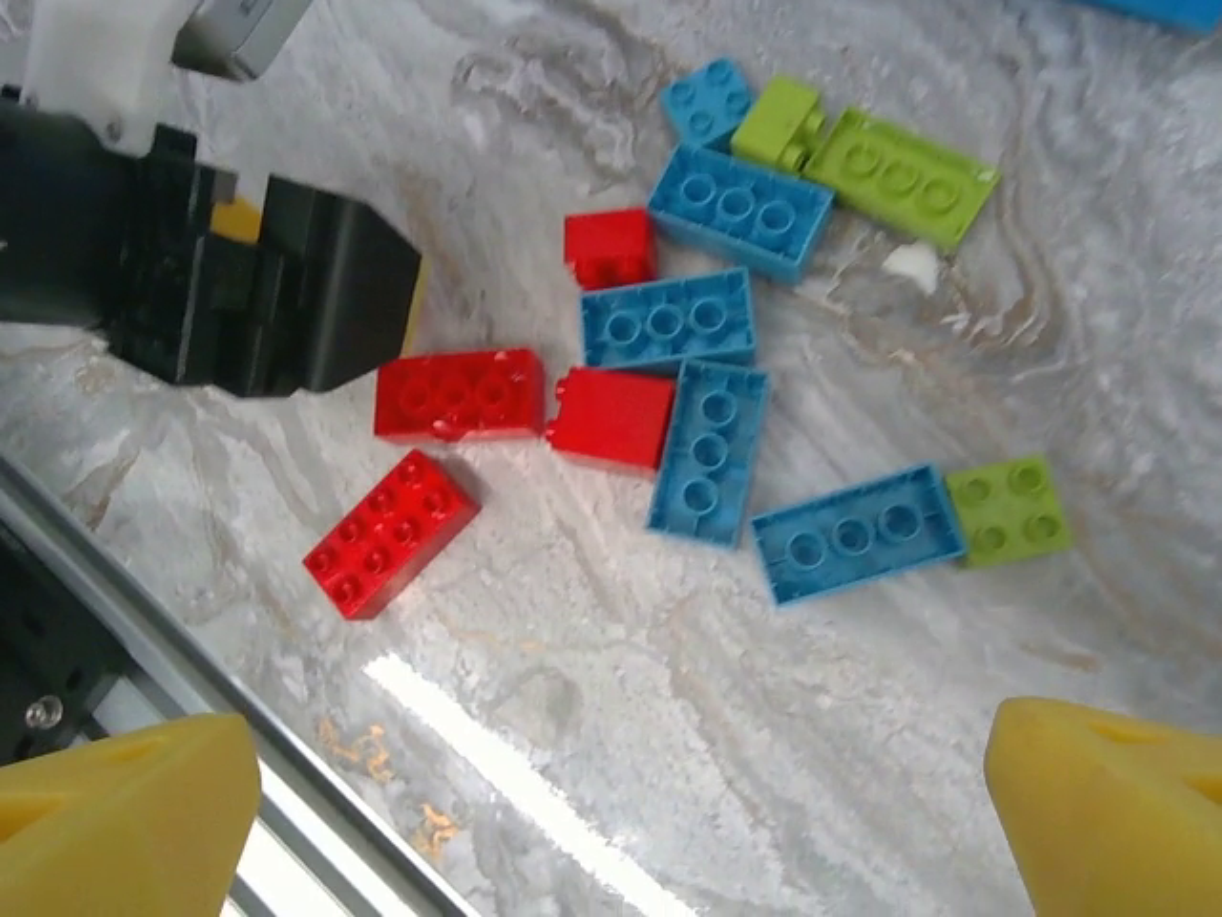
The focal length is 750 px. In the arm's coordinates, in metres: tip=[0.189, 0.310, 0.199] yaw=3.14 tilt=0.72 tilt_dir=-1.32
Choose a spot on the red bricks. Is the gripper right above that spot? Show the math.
Red bricks: at (455, 396)
Spot straight below the gripper: (734, 681)
Offset right in the picture ≈ -0.099 m
Offset up in the picture ≈ 0.109 m
Picture right, in the arm's axes = (cos(yaw), sin(yaw)) = (cos(3.14), sin(3.14)) = (-1.000, 0.002)
Picture up, in the arm's axes = (-sin(yaw), cos(yaw)) = (-0.002, -1.000)
Move = offset right * picture right + offset up * picture up = -0.099 * (-1.000, 0.002) + 0.109 * (-0.002, -1.000) = (0.099, -0.109) m
Goal = tip + move = (0.189, 0.310) + (0.099, -0.109) = (0.288, 0.201) m
Length of the move = sqrt(0.099^2 + (-0.109)^2) = 0.147 m
Lined up (within 0.02 m)? 0.147 >= 0.02, so no
